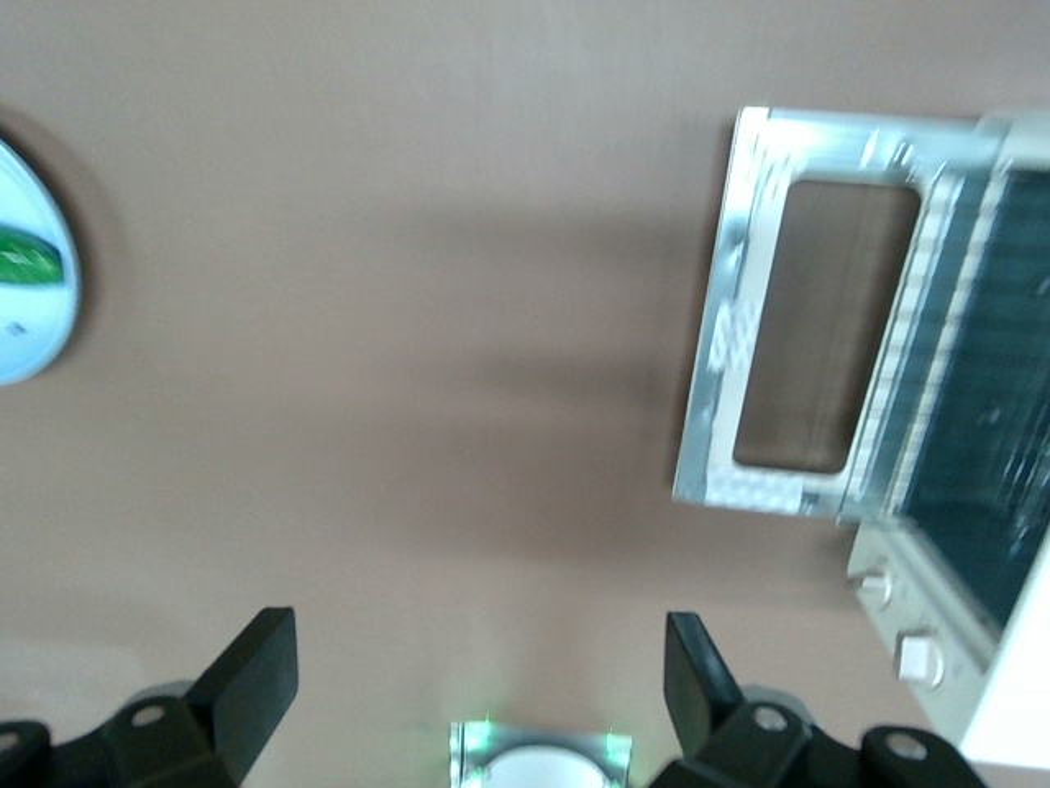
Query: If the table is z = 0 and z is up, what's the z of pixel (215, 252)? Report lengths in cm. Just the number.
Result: 0.0
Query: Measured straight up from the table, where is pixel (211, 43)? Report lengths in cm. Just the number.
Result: 0.0
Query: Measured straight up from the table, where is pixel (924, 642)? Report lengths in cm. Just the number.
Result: 15.4
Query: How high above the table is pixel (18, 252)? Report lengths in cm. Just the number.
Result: 2.2
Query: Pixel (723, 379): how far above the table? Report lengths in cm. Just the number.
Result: 3.4
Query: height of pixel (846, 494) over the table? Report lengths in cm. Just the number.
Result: 3.8
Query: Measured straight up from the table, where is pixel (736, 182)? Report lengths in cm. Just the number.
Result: 3.7
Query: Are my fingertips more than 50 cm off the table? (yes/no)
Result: no
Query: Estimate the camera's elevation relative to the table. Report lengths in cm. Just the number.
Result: 48.8
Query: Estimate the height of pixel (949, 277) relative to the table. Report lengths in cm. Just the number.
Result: 4.2
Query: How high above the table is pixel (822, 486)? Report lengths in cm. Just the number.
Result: 3.3
